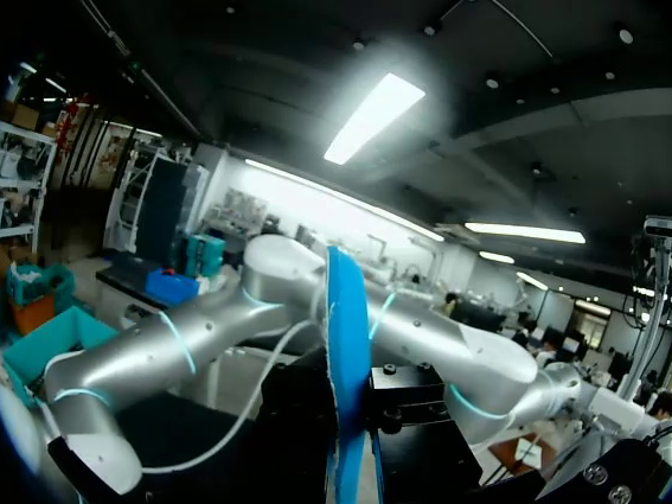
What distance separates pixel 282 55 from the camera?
2.107 m

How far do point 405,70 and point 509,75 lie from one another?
1.112 metres

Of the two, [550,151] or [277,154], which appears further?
[277,154]

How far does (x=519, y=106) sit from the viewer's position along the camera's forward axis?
1.526m

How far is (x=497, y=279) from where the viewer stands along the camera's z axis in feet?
19.792

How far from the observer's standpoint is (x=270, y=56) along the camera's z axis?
2.122 meters

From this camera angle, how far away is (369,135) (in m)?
2.353

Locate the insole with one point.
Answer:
(347, 378)

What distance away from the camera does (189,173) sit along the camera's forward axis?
4.774ft

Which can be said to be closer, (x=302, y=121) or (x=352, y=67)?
(x=352, y=67)

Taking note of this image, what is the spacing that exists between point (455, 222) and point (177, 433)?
701.4 cm

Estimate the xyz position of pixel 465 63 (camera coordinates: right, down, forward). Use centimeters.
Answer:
(117.6, -181.5, 163.7)

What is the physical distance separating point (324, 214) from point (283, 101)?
331.6cm

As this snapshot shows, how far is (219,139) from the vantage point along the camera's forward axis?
5.680 meters

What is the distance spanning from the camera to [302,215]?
6.645m

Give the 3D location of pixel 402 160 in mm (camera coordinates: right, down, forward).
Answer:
(1135, -1600, 4060)

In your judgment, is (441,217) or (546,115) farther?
(441,217)

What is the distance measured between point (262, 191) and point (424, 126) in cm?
482.0
